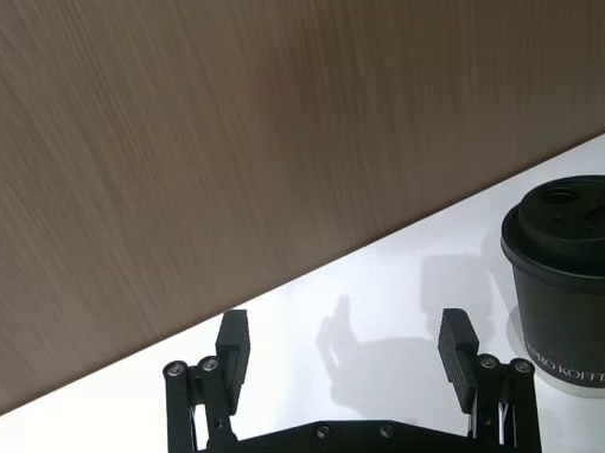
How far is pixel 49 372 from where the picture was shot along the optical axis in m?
0.37

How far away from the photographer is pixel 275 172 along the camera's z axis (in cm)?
38.3

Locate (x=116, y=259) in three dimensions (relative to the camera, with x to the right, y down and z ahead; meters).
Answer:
(-0.141, 0.025, 0.361)

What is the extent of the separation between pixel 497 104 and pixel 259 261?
277 mm

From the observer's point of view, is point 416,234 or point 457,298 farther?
point 416,234

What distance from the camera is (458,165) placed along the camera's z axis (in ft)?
1.50

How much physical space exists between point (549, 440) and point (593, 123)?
42.4cm

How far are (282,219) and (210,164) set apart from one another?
80mm

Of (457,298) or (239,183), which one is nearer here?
(457,298)

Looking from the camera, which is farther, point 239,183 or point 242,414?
point 239,183

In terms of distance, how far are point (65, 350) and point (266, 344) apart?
161 mm

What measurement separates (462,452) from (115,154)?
29.7 centimetres

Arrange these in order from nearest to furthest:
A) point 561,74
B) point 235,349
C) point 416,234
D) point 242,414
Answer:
point 235,349, point 242,414, point 416,234, point 561,74

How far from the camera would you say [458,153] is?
1.484 ft

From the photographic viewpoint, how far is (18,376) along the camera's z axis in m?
0.36

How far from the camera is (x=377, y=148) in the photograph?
0.41m

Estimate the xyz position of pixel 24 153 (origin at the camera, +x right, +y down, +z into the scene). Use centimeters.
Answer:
(-18.0, -4.7, 31.1)

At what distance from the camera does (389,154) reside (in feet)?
1.38

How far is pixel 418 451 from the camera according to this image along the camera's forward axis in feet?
0.36

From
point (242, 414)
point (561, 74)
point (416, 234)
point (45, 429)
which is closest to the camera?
point (242, 414)

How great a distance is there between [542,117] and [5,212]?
1.616 feet

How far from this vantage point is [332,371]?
307 millimetres

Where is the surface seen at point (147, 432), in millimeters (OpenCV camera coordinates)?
(-96, 128, 292)
